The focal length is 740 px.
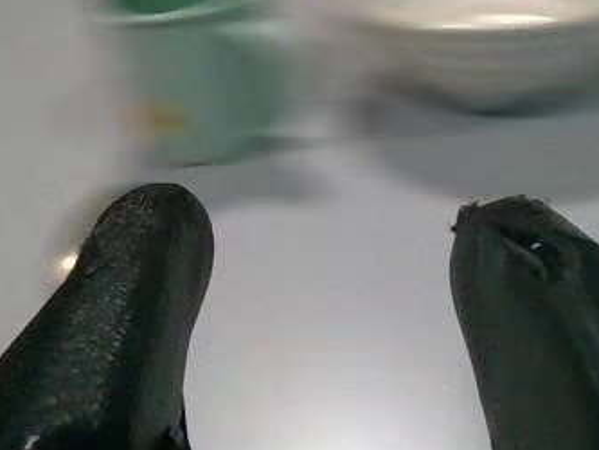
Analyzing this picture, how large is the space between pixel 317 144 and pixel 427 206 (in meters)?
0.070

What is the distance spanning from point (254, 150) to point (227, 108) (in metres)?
0.033

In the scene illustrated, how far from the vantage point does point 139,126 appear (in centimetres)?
34.1

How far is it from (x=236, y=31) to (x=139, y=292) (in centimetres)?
25.1

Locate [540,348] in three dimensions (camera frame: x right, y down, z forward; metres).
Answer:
(0.024, 0.012, 0.074)

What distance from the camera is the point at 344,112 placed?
37.0 centimetres

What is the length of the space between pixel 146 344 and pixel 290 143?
0.962 feet

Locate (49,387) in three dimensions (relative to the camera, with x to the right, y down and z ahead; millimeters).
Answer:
(-21, 13, 62)

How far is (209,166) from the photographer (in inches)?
13.72

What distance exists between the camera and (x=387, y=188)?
0.319m

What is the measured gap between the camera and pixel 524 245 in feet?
0.265

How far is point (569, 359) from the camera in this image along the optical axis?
6.9 cm

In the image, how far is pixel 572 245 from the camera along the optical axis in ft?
0.258

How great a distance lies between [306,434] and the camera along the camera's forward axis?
8.99 inches

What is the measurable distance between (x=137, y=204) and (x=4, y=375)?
2.8cm

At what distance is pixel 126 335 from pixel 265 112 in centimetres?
27.9

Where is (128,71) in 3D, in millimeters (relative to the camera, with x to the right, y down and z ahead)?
(-75, -67, 316)

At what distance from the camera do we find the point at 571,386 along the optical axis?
0.223 ft
